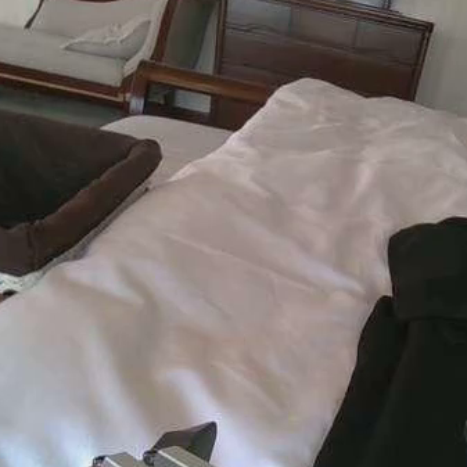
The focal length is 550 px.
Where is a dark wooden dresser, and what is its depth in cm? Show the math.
Location: (280, 36)
Endpoints: (220, 27), (423, 64)
Apparent span = √((423 − 220)² + (64 − 27)²) = 206 px
Actual span ≈ 109.1 cm
Distance from the camera = focal length × actual span / apparent span = 550 × 109.1 / 206 = 291.3 cm
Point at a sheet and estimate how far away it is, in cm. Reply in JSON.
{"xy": [219, 304], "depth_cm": 39.9}
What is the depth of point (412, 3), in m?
3.146
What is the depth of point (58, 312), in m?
0.335
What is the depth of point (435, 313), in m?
0.440
